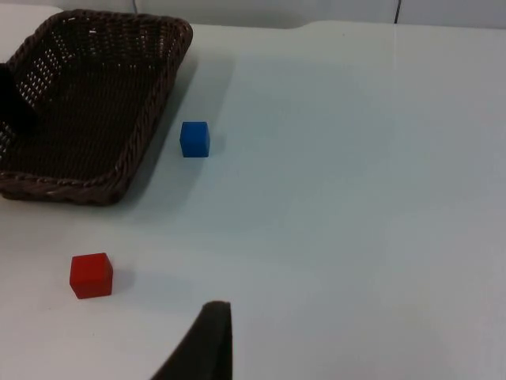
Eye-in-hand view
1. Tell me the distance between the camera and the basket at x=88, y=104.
Approx. 60.0 centimeters
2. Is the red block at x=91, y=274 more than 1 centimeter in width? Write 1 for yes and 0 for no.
1
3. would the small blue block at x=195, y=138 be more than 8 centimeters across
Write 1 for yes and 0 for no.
0
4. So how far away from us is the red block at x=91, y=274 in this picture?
Approx. 41.9 centimeters
